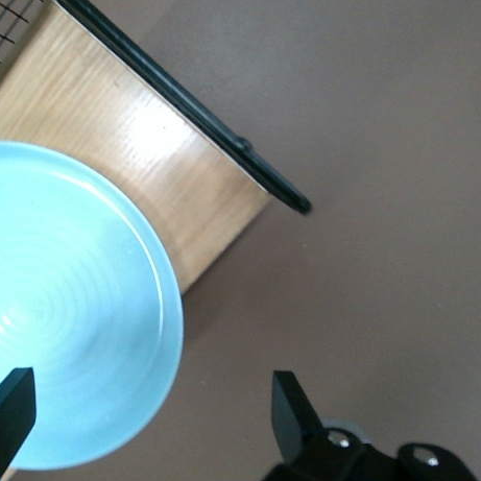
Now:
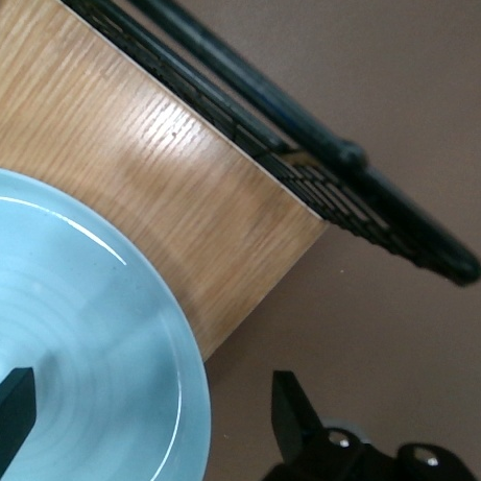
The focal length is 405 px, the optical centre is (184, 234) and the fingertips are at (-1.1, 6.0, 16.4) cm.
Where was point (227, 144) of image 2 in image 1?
[202, 136]
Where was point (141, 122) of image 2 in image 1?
[140, 118]
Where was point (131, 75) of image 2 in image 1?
[135, 84]
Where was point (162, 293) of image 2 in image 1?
[153, 242]
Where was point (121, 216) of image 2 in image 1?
[125, 185]
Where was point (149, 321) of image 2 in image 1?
[142, 264]
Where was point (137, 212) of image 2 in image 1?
[136, 183]
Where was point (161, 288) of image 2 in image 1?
[152, 238]
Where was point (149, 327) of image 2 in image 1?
[142, 268]
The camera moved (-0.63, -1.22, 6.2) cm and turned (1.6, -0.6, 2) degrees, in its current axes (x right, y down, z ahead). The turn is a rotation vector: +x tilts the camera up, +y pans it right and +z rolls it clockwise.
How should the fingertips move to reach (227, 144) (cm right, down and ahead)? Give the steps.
Match in image 1: (202, 136)
Lens distortion: small
Without the rotation = (202, 136) rotated by (-1.6, 0.6, -2) degrees = (203, 147)
Parallax in x = 203 - 227 = -24 px
Pixels from centre = 203 - 184 = 19 px
Depth = (focal length * move right - pixels from centre * move ahead) / parallax = (405 * (-0.63) - 19 * 6.2) / (-24) = (-255.15 - 117.8) / (-24) = -372.95 / (-24) = 15.5 cm
Right of the camera = (x - centre x) * depth / focal length = (227 - 184) * 15.5 / 405 = 1.6 cm
Down from the camera = (y - centre y) * depth / focal length = (144 - 234) * 15.5 / 405 = -3.4 cm
Offset = (right, down, depth) - fingertips = (1.6, -3.4, 15.5) - (-1.1, 6.0, 16.4) = (2.7, -9.4, -0.9) cm
Would the fingertips close on that exact spot? no
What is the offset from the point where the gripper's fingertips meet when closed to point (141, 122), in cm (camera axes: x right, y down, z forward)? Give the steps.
Match in image 1: (140, 118)
Lens distortion: small, but the parallax is too slight for a reliable depth
Depth: about 15.2 cm
Right of the camera = (x - centre x) * depth / focal length = (141 - 184) * 15.2 / 405 = -1.6 cm
Down from the camera = (y - centre y) * depth / focal length = (122 - 234) * 15.2 / 405 = -4.2 cm
Offset = (right, down, depth) - fingertips = (-1.6, -4.2, 15.2) - (-1.1, 6.0, 16.4) = (-0.5, -10.2, -1.2) cm
Would the fingertips close on that exact spot? no
